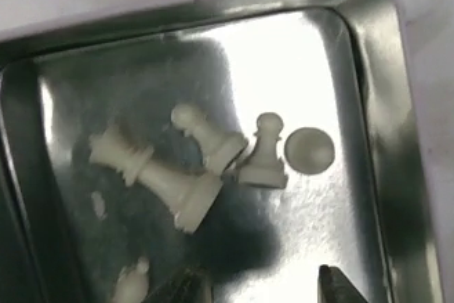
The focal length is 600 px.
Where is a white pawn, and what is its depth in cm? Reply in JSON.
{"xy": [221, 143], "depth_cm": 19.3}
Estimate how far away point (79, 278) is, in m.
0.19
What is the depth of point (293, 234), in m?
0.20
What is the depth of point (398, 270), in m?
0.21
